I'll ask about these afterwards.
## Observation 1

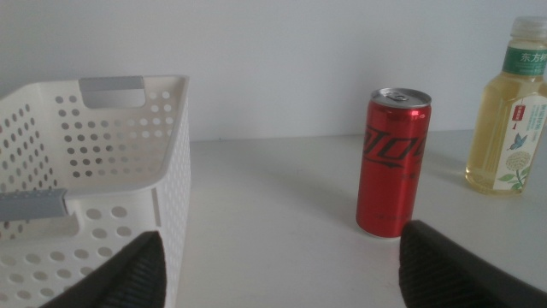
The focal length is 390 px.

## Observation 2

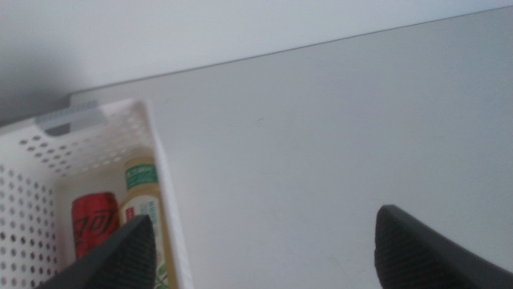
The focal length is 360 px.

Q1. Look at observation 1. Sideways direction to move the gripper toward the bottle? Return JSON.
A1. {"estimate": "right"}

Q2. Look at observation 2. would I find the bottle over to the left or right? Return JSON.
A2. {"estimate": "left"}

